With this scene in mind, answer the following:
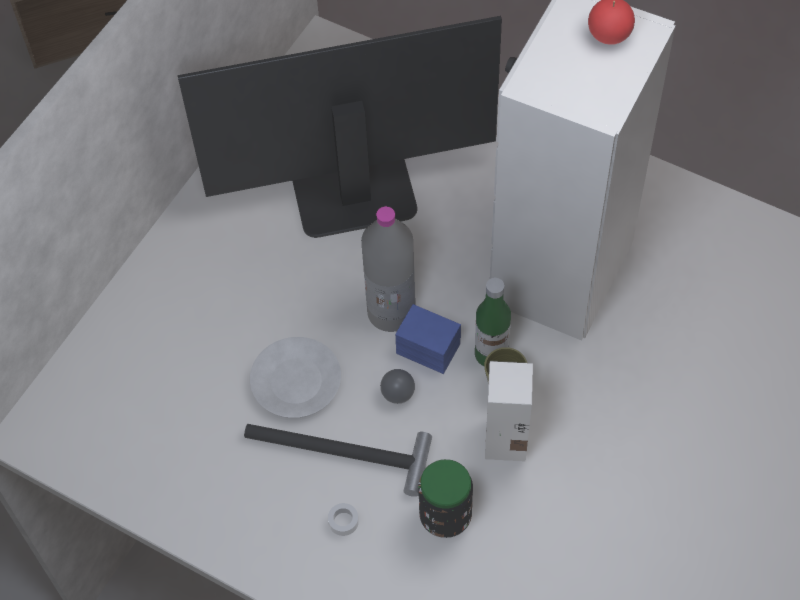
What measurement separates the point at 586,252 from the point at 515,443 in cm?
34.1

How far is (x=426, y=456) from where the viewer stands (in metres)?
2.55

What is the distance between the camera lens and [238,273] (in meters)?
2.77

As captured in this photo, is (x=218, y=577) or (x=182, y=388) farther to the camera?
(x=182, y=388)

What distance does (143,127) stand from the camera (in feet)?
8.65

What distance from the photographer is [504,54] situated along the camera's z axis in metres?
4.15

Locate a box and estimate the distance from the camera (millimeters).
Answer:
[508, 410], 2401 millimeters

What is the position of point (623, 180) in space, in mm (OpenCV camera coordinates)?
(356, -190, 2387)

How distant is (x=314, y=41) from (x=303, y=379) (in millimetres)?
783

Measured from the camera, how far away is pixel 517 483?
2.54 metres

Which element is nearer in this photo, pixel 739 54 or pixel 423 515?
pixel 423 515

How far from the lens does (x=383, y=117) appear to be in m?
2.67

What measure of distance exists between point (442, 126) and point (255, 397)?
600 millimetres

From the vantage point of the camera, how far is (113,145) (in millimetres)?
2567

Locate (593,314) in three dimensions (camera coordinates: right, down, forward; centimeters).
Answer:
(34.4, 2.6, 266.5)

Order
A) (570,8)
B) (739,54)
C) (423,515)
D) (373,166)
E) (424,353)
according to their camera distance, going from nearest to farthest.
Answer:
(570,8), (423,515), (424,353), (373,166), (739,54)

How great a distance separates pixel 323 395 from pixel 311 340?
109 mm

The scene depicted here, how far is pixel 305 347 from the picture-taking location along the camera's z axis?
267.2 cm
